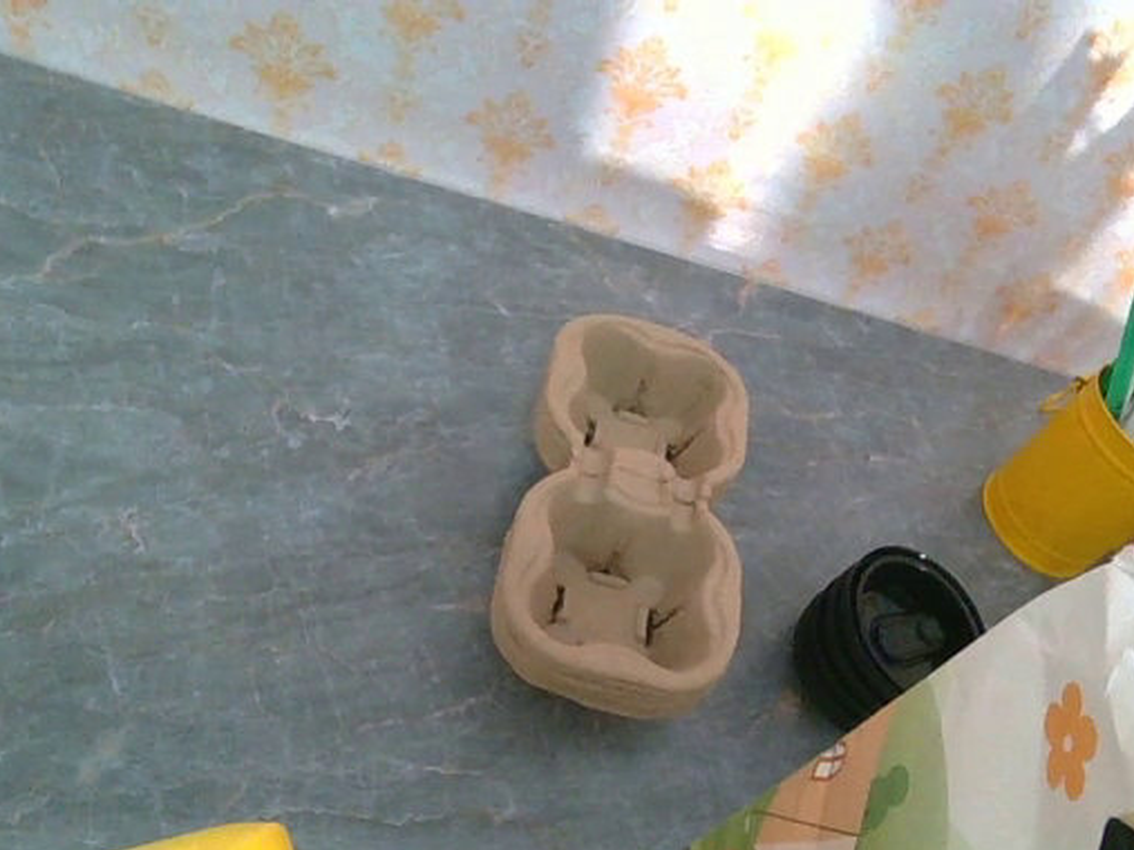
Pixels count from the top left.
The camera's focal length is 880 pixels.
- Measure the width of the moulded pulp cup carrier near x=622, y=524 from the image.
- 9.7 centimetres
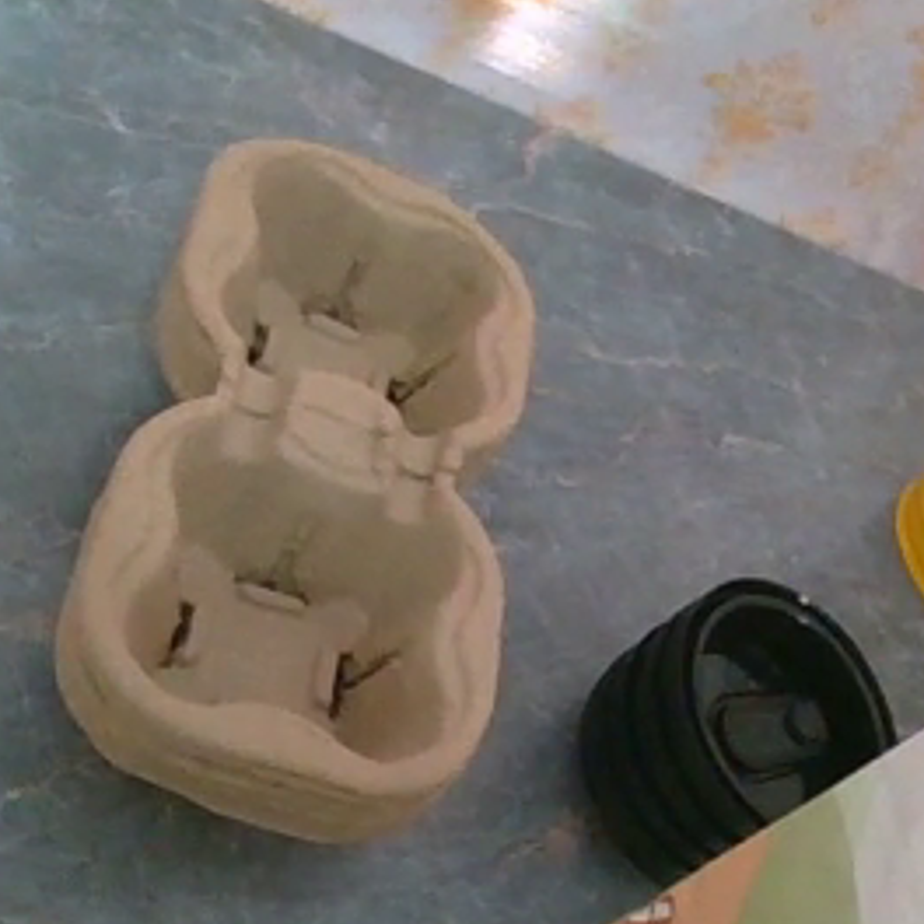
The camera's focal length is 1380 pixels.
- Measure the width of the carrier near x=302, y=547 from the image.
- 9.8 centimetres
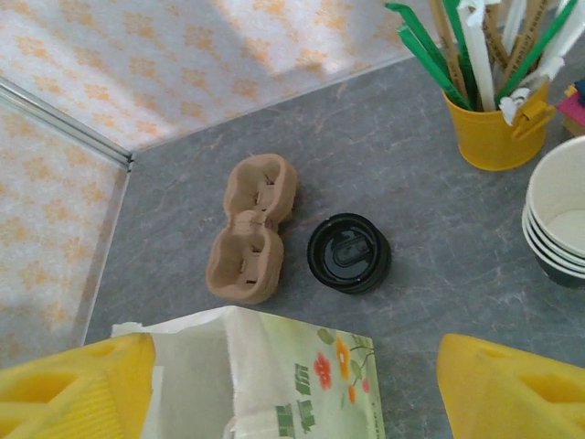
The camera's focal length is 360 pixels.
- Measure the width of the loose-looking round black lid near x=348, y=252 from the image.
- 10.0 centimetres
